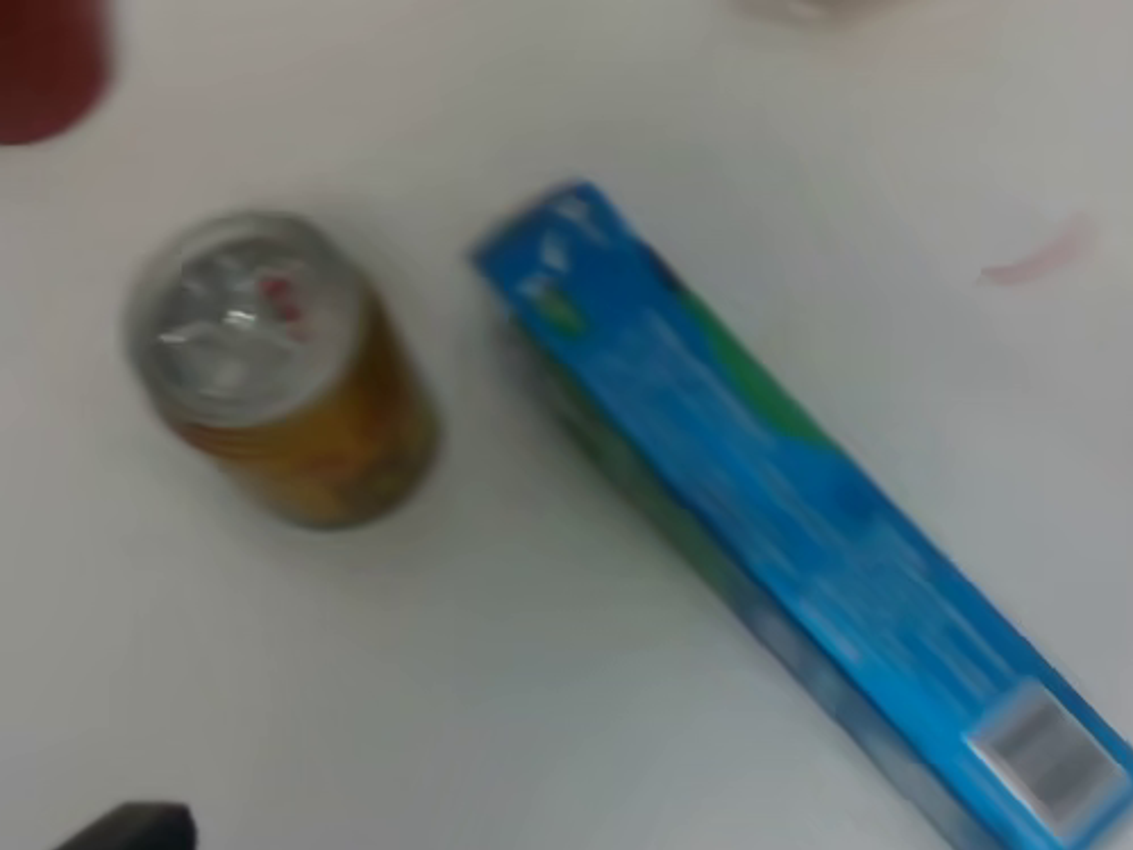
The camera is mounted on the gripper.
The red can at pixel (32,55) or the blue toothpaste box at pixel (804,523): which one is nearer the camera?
The blue toothpaste box.
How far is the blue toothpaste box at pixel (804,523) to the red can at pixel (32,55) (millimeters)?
~286 millimeters.
